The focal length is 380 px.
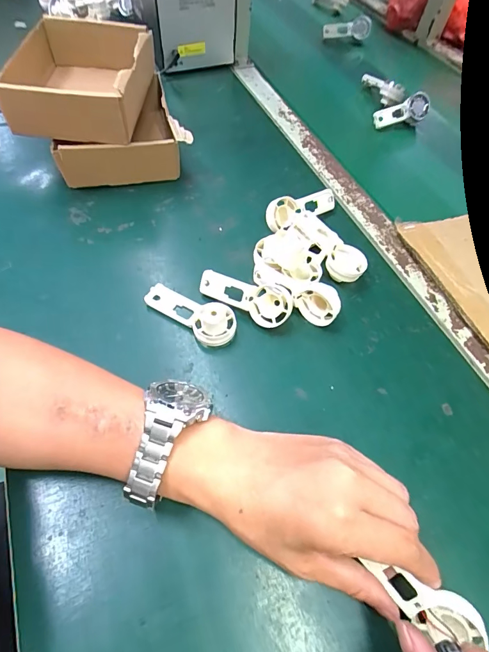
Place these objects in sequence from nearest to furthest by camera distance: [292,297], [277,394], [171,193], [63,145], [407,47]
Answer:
[277,394]
[292,297]
[63,145]
[171,193]
[407,47]

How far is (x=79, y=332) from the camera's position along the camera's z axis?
0.354 m

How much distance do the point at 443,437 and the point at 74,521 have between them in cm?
29.3

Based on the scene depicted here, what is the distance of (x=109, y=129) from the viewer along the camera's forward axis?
40.2 cm

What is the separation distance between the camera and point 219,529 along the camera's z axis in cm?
26.7

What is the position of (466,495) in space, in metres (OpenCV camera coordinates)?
(0.171, 0.130, 0.290)

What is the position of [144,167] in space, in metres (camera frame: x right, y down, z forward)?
(-0.119, -0.189, 0.451)

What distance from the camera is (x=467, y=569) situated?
0.862ft

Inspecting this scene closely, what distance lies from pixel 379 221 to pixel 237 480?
354mm

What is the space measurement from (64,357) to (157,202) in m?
0.242

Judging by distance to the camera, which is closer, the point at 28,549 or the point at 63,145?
the point at 28,549

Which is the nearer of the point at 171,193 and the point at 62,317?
the point at 62,317

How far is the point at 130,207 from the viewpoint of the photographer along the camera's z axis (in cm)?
44.5

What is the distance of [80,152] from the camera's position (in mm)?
422

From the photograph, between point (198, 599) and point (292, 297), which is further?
point (292, 297)

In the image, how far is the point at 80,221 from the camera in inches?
16.93

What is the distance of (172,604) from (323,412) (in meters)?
0.172

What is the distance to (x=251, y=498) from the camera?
22.9cm

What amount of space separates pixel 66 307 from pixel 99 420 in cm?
16.1

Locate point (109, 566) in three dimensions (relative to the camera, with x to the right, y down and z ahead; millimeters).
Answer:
(-91, 162, 254)

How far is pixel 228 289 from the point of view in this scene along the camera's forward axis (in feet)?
1.186

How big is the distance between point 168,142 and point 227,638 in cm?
45.4

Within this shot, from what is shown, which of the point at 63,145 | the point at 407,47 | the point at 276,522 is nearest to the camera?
the point at 276,522
